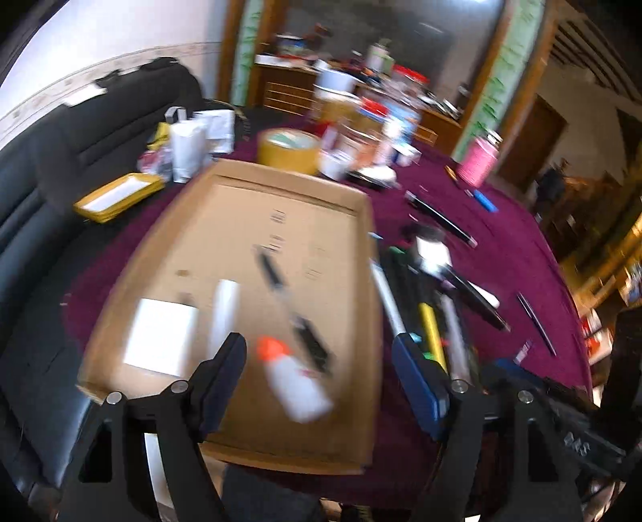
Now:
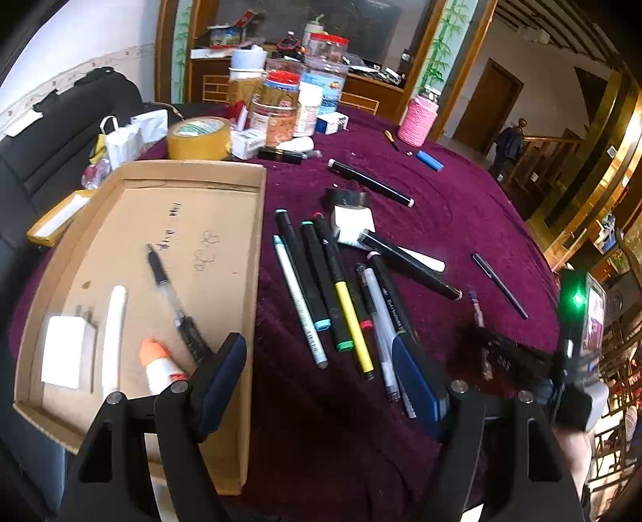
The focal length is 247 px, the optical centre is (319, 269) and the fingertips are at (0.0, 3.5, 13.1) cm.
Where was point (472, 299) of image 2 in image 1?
[515, 332]
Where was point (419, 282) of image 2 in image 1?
[477, 312]
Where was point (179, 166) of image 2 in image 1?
[281, 175]
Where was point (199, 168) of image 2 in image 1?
[302, 181]
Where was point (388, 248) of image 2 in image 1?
[461, 282]
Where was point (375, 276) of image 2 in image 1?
[452, 304]
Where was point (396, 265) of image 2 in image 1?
[463, 296]
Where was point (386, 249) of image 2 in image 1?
[459, 282]
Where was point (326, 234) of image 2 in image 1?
[409, 261]
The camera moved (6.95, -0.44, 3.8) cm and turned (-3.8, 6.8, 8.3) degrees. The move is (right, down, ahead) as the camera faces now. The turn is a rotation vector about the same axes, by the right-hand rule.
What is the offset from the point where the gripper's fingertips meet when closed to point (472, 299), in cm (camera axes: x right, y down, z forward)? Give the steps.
In image 1: (515, 332)
Lens distortion: too large to triangulate
Depth by eye ≈ 27.8 cm
Right of the camera ≈ 20.0 cm
Down from the camera ≈ 3.9 cm
Offset = (right, down, depth) − fingertips = (20.0, 3.9, 27.8) − (0.0, 3.5, 13.1) = (20.0, 0.4, 14.7) cm
Between the fingers? no
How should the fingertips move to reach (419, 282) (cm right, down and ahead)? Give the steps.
In image 1: (477, 312)
Lens distortion: too large to triangulate
Depth by eye ≈ 27.2 cm
Right of the camera ≈ 11.7 cm
Down from the camera ≈ 1.5 cm
Offset = (right, down, depth) − fingertips = (11.7, 1.5, 27.2) − (0.0, 3.5, 13.1) = (11.7, -2.0, 14.1) cm
Between the fingers? no
